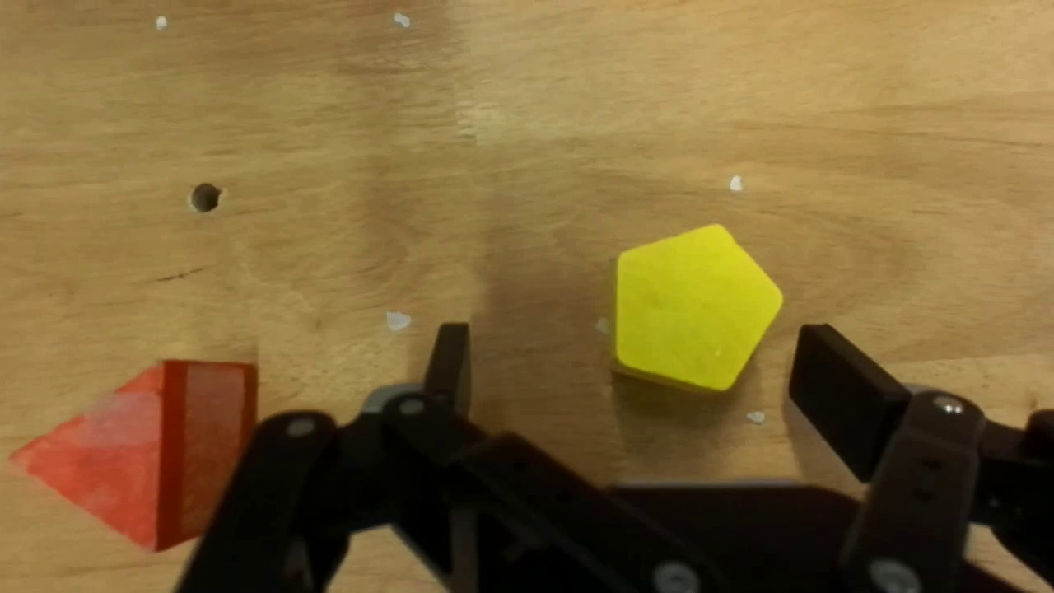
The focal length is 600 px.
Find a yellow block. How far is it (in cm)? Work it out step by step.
Location: (697, 310)
Edges: (614, 306), (779, 310)
Size in pixels = sqrt((779 - 614)^2 + (310 - 306)^2) = 165 px
Physical size: about 3.8 cm
Distance = focal length * physical size / size in pixels = 600 * 3.8 / 165 = 13.8 cm
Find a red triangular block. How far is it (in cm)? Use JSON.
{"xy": [115, 457], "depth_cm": 14.7}
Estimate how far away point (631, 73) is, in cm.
19.3
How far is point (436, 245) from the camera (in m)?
0.191
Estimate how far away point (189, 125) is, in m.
0.202
